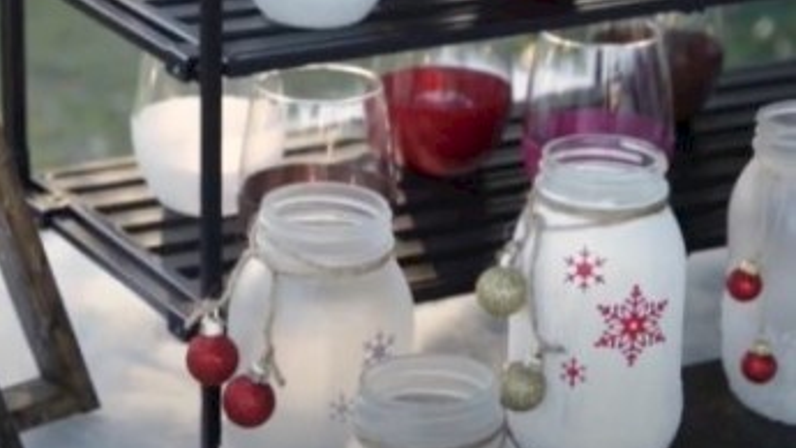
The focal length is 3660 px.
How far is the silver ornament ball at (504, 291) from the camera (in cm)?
185.6
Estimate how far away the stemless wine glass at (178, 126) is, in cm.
214.0
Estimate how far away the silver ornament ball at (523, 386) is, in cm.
185.4
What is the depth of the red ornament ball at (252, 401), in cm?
181.7
